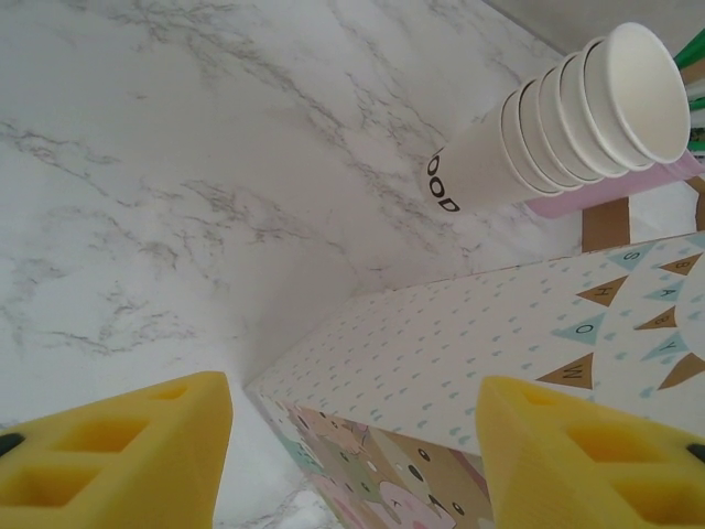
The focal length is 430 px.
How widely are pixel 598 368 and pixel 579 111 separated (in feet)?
0.652

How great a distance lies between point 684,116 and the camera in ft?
0.910

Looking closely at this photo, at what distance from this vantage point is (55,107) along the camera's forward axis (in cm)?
27.0

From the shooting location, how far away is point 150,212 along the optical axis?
0.941 feet

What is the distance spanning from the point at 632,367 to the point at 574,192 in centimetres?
37.6

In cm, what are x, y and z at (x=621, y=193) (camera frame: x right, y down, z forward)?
(26.9, -6.9, 42.2)

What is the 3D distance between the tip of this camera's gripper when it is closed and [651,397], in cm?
6.9

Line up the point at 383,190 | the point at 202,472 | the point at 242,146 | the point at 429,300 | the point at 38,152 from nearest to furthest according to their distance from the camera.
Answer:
1. the point at 202,472
2. the point at 429,300
3. the point at 38,152
4. the point at 242,146
5. the point at 383,190

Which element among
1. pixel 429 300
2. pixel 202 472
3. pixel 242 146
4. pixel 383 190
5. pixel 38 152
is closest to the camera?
pixel 202 472

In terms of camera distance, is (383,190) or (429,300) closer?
(429,300)

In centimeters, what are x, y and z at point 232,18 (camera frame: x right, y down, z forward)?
(-9.4, -19.7, 34.2)

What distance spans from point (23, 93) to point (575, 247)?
539 mm

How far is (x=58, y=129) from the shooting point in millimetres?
269

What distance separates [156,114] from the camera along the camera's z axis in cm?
30.0

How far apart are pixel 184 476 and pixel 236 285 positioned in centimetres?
24.1

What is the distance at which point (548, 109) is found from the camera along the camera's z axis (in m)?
0.275

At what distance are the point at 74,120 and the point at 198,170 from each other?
3.18 inches

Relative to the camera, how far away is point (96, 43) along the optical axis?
28.8 cm

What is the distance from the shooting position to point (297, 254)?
334 mm

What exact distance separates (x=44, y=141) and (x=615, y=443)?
321 mm

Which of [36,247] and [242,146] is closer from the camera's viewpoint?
[36,247]

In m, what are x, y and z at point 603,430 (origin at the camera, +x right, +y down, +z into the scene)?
(0.041, 0.027, 0.069)

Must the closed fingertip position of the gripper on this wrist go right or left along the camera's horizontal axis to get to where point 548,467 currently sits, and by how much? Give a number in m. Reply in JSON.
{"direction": "right", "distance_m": 0.028}

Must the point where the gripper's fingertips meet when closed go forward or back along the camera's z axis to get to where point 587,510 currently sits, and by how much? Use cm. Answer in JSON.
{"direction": "back", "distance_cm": 4.3}

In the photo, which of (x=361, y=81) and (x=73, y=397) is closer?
(x=73, y=397)

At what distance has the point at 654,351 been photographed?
0.111 meters

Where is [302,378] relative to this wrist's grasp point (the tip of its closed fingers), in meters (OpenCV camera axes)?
(-0.028, 0.035, 0.147)
